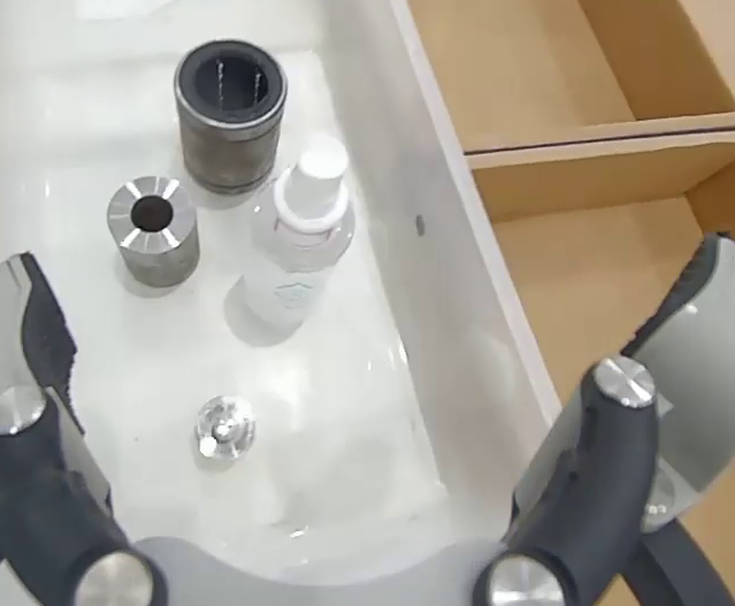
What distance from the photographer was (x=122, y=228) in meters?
0.230

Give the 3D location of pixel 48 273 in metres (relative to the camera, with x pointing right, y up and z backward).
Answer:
(-0.159, 0.015, -0.266)

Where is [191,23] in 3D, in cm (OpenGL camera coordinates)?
(-10.2, 15.8, -28.9)

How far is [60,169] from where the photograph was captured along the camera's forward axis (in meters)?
0.279

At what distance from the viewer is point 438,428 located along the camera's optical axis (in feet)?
0.925

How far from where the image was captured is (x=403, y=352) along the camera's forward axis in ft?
0.968

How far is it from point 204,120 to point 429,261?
4.71 inches

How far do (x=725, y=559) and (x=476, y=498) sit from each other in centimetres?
15.3

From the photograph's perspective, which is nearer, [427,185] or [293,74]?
[427,185]

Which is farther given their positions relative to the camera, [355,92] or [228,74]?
[355,92]

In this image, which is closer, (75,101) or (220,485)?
(220,485)

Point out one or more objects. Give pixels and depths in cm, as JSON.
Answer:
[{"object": "upright bottle", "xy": [300, 250], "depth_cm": 19.5}, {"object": "small metal knob", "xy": [226, 427], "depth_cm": 25.7}]

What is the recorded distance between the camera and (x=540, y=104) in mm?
360

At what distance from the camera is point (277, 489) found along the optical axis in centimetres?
26.8

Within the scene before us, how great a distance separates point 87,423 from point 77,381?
2.0 centimetres

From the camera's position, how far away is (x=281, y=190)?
17.9cm

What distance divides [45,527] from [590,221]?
0.333 metres

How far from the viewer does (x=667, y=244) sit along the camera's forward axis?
1.149ft
